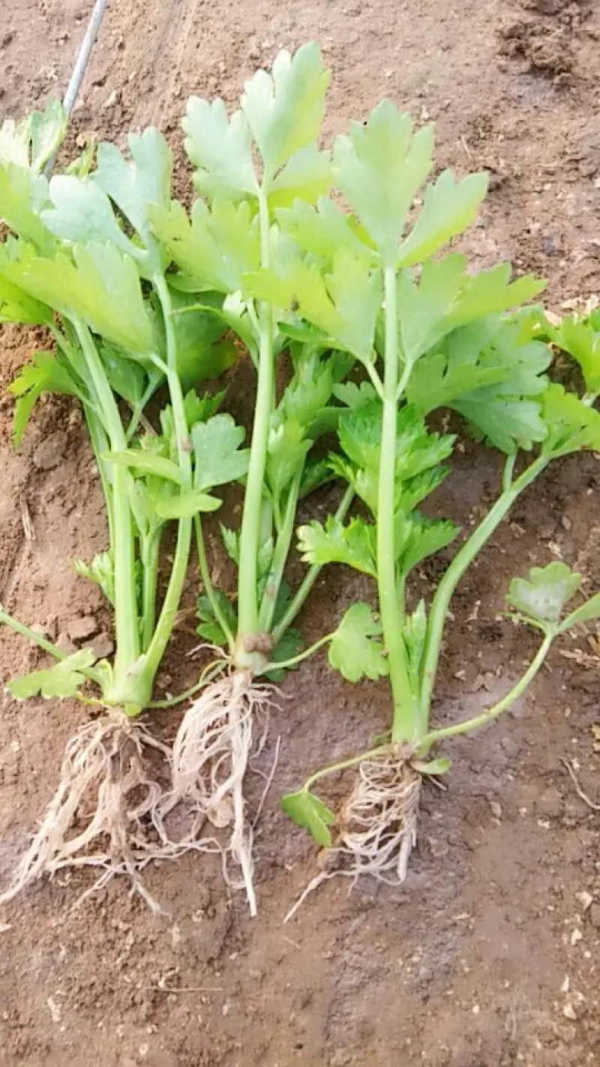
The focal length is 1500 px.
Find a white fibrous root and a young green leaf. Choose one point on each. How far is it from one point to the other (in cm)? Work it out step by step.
White fibrous root: pixel (220, 769), depth ≈ 62.5 cm
Young green leaf: pixel (382, 173), depth ≈ 58.0 cm
Gap in the image plane ≈ 24.6 cm
Depth gap = 62.5 - 58.0 = 4.5 cm
Total distance = sqrt(gap in the image plane^2 + depth gap^2) = sqrt(24.6^2 + 4.5^2) = 25.0 cm
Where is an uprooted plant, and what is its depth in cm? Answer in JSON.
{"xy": [280, 429], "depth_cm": 61.8}
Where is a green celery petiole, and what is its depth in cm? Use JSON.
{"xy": [387, 533], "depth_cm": 59.1}
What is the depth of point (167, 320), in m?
0.633
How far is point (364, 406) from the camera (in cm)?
62.1
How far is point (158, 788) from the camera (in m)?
0.623
